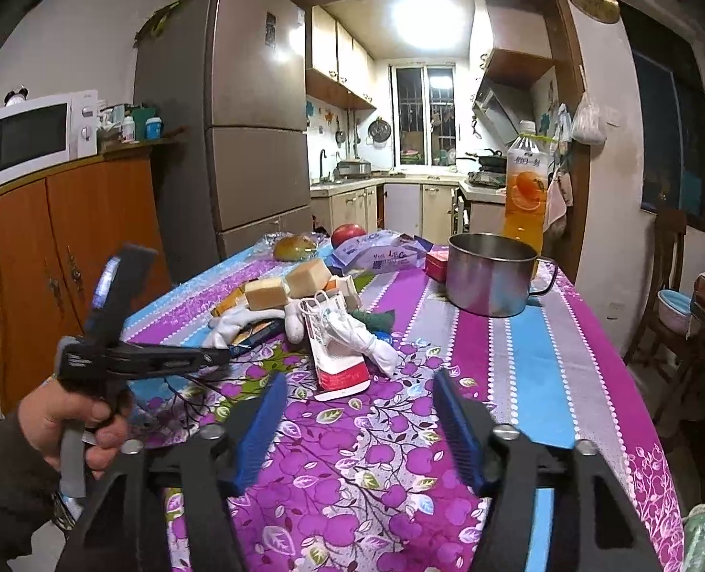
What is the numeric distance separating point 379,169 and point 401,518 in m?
3.58

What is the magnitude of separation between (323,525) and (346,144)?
3578 millimetres

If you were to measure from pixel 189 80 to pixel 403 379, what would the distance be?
1.08 meters

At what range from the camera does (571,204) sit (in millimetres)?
1071

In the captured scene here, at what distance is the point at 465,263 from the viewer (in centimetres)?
38.3

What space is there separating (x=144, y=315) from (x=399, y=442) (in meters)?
0.47

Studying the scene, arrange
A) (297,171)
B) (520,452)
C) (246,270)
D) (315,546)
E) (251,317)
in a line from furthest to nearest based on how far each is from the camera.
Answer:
(297,171), (246,270), (251,317), (315,546), (520,452)

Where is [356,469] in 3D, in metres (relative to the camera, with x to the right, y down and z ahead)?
(0.002, 0.137, 0.189)

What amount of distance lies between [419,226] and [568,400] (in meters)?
2.94

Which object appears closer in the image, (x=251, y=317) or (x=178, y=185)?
(x=251, y=317)

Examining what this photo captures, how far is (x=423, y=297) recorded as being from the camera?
0.44m

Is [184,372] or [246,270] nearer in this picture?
[184,372]

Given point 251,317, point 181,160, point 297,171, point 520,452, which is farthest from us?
point 297,171

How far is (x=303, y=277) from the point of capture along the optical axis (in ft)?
1.14

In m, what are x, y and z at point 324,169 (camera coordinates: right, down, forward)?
(-0.286, -1.169, 2.761)

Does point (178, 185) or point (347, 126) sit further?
point (347, 126)

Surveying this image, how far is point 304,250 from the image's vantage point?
0.63 metres

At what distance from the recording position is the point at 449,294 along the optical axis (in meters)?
0.43

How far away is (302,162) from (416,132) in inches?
100.84

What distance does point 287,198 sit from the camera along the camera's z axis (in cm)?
116.0

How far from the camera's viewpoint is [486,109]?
2.16 meters

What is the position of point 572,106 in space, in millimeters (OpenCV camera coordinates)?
(1019, -861, 880)

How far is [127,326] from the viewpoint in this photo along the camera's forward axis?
393 millimetres
